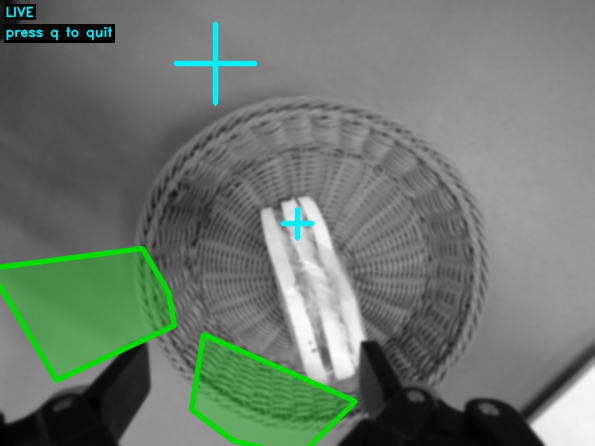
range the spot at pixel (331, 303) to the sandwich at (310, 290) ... 1.7 cm
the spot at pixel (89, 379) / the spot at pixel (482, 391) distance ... 42.5 cm
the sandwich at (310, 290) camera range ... 25.5 cm
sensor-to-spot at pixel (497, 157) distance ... 31.4 cm
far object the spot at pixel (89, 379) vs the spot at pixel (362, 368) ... the spot at pixel (89, 379)
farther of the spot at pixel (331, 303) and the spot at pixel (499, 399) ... the spot at pixel (499, 399)
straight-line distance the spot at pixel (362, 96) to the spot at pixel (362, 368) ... 23.4 cm
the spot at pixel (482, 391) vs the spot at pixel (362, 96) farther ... the spot at pixel (482, 391)
